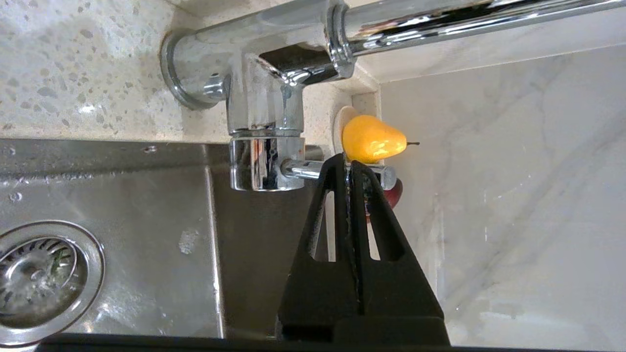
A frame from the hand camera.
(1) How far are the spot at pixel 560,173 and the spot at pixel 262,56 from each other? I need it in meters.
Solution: 0.452 metres
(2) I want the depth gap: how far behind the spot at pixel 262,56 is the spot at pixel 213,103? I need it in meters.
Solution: 0.055 metres
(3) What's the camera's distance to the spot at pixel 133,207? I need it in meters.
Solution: 0.428 metres
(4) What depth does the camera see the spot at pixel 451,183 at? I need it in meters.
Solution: 0.507 metres
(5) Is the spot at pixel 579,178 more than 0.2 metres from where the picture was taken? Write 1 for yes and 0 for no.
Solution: 1
